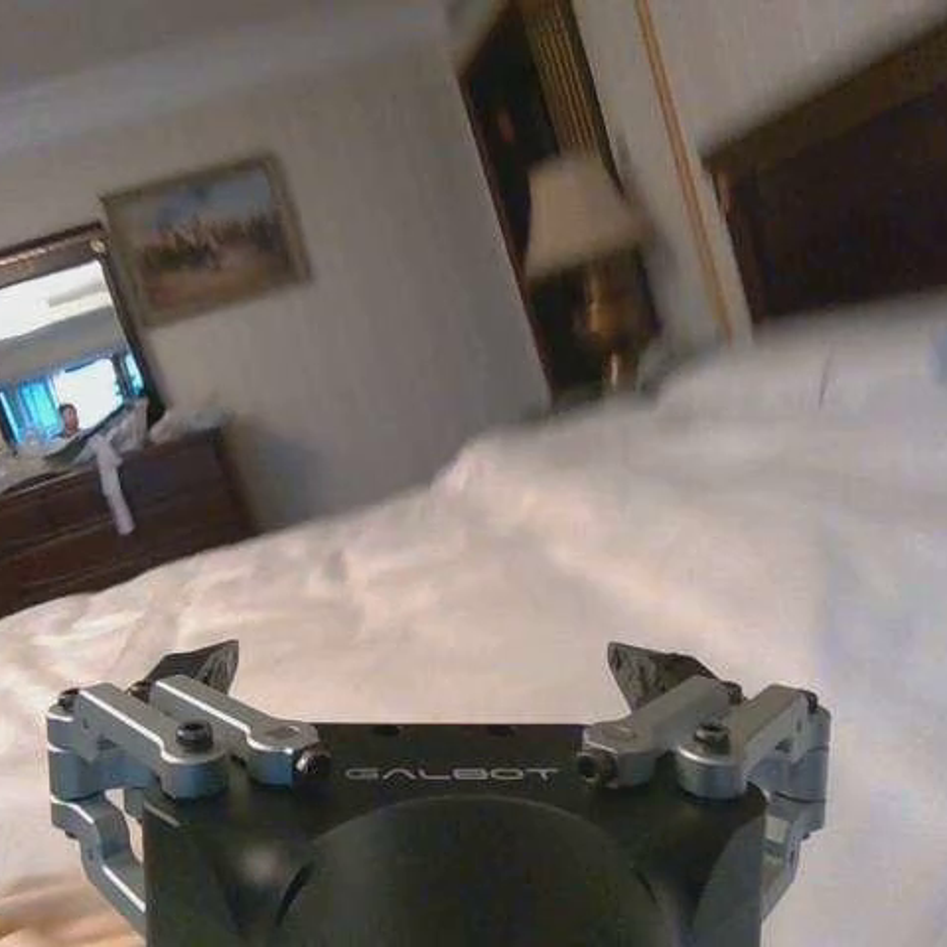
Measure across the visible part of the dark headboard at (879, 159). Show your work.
Real size ≈ 46.0 cm
Edges: (863, 68), (904, 293)
Size in the image = √((904 - 863)² + (293 - 68)²) = 229 px
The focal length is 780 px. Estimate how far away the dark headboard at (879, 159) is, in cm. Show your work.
Distance from the camera = focal length × real size / size in the image = 780 × 46.0 / 229 = 156.7 cm
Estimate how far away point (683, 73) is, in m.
2.10
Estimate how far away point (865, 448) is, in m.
0.81
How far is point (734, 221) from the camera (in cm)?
201.2
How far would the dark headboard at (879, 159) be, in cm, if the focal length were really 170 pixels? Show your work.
Distance from the camera = focal length × real size / size in the image = 170 × 46.0 / 229 = 34.1 cm
